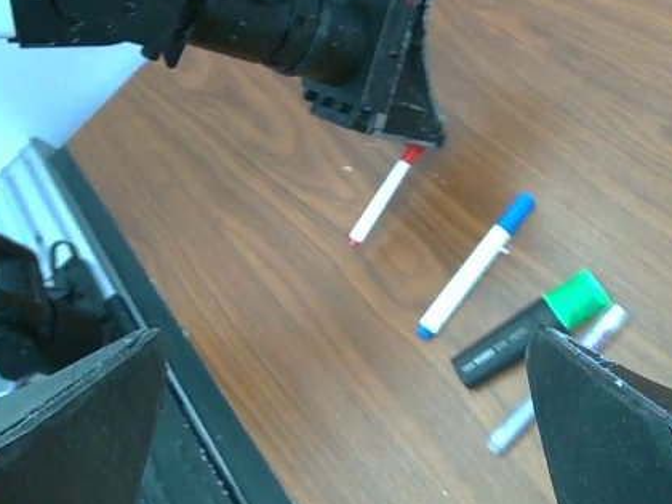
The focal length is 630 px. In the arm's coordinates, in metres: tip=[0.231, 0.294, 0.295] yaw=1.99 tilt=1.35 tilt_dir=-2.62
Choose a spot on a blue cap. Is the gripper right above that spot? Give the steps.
Blue cap: pixel (522, 207)
Where the gripper would land: (535, 482)
Gap right in the image ~ 0.016 m (measured in the arm's xy plane; from this camera angle, the point appears left of the landing spot)
Gap up in the image ~ 0.179 m
Image right, in the arm's axes = (cos(yaw), sin(yaw)) = (cos(1.99), sin(1.99)) = (-0.407, 0.913)
Image up, in the arm's axes = (-sin(yaw), cos(yaw)) = (-0.913, -0.407)
Move = gap right * image right + gap up * image up = 0.016 * (-0.407, 0.913) + 0.179 * (-0.913, -0.407) = (-0.170, -0.058) m
New position = tip + move = (0.231, 0.294) + (-0.170, -0.058) = (0.061, 0.236) m
Length of the move = sqrt((-0.170)**2 + (-0.058)**2) = 0.180 m
Lined up (within 0.02 m)? 0.180 >= 0.02, so no
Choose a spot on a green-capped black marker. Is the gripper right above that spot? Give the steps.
Green-capped black marker: pixel (572, 303)
Where the gripper would land: (535, 482)
Gap right in the image ~ 0.038 m
Gap up in the image ~ 0.102 m
Image right, in the arm's axes = (cos(yaw), sin(yaw)) = (cos(1.99), sin(1.99)) = (-0.407, 0.913)
Image up, in the arm's axes = (-sin(yaw), cos(yaw)) = (-0.913, -0.407)
Move = gap right * image right + gap up * image up = 0.038 * (-0.407, 0.913) + 0.102 * (-0.913, -0.407) = (-0.109, -0.007) m
New position = tip + move = (0.231, 0.294) + (-0.109, -0.007) = (0.122, 0.287) m
Length of the move = sqrt((-0.109)**2 + (-0.007)**2) = 0.109 m
Lined up (within 0.02 m)? 0.109 >= 0.02, so no
